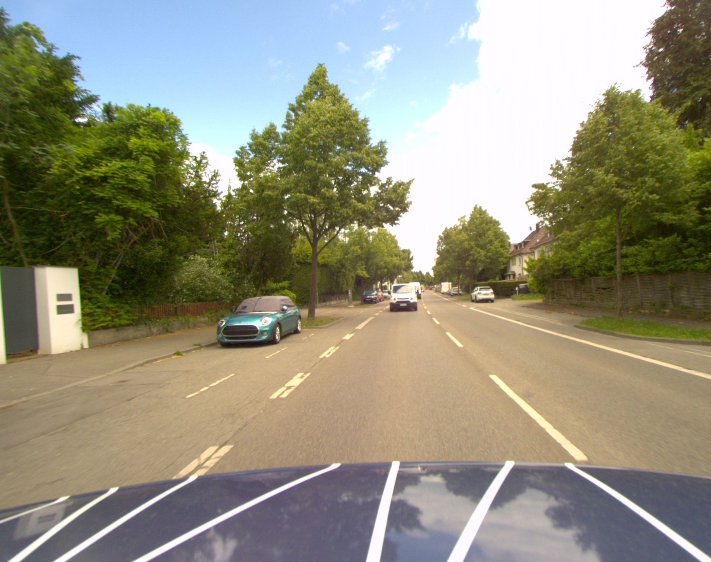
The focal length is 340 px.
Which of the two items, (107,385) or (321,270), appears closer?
(107,385)

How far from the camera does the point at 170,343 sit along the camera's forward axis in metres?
11.5

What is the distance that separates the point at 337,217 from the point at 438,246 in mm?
28396

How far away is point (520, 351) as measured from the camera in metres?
8.14

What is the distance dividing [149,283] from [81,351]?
8.36ft

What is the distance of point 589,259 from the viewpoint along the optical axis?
16677mm

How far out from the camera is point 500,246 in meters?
35.9

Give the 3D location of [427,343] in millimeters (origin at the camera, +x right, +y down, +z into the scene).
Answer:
(2272, 1908, 10044)

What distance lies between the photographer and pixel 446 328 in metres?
13.5

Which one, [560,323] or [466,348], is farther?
[560,323]

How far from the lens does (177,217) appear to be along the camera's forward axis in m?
11.4

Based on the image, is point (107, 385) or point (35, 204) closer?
point (107, 385)

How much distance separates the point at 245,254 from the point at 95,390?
1227 centimetres

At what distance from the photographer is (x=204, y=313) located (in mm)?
15611

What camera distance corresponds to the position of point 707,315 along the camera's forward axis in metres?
10.1

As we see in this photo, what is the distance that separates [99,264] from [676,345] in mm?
15727

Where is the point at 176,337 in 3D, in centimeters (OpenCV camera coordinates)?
(-632, 205, 1310)

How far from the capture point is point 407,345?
995 cm

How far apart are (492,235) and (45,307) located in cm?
3622

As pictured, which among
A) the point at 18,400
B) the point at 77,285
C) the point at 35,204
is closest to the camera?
the point at 18,400

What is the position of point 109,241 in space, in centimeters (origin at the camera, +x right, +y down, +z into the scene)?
(-632, -102, 983)

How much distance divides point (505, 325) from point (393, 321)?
5.66m

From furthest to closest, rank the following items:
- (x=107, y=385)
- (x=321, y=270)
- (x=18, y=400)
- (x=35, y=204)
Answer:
(x=321, y=270) > (x=35, y=204) > (x=107, y=385) > (x=18, y=400)
